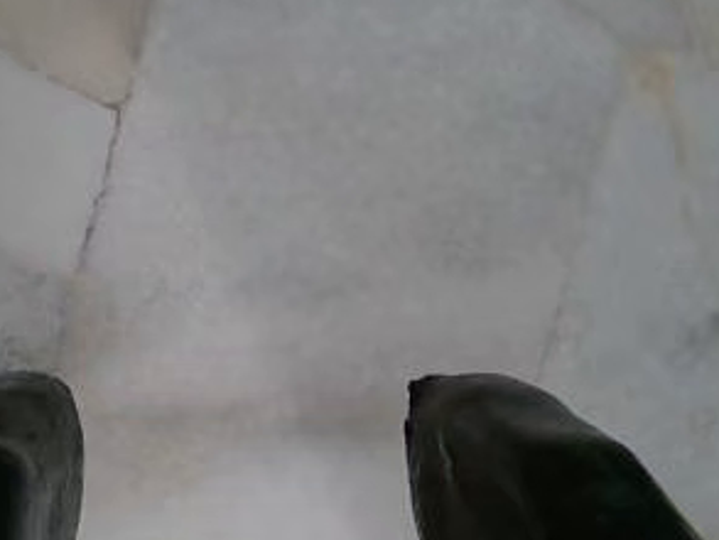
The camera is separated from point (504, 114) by 70cm.
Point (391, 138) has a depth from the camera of 68cm.
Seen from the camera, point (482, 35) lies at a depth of 70cm.
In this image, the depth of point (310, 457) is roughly 67cm.
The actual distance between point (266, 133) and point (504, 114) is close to 16cm.
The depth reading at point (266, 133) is 66cm.
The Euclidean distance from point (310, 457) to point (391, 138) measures 22cm.
